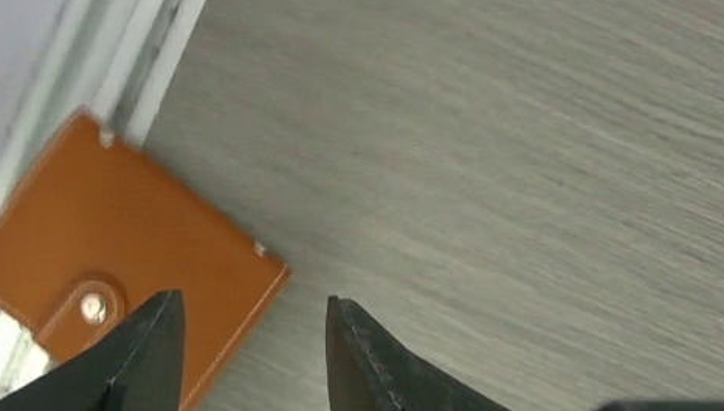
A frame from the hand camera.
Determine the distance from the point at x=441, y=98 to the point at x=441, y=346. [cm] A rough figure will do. around 10 centimeters
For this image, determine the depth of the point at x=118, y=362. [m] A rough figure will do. around 0.09 meters
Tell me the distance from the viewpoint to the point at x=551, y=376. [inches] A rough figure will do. around 11 inches
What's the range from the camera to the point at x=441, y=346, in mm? around 270 millimeters
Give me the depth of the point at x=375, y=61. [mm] around 267 millimeters
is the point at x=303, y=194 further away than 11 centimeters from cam yep
